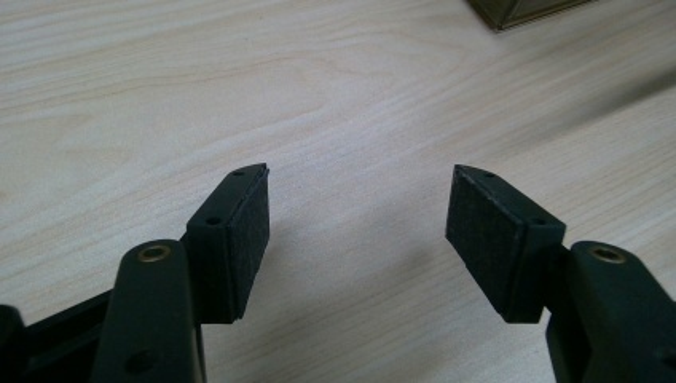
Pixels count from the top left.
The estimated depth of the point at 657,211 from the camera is 5.1 inches.
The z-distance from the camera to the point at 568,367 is 2.5 inches.
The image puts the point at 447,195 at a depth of 4.9 inches.
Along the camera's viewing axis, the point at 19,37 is 5.5 inches out.
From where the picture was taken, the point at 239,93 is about 5.4 inches away.
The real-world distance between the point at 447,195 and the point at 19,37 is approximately 7.1 inches.
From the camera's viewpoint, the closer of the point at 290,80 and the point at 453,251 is the point at 453,251.
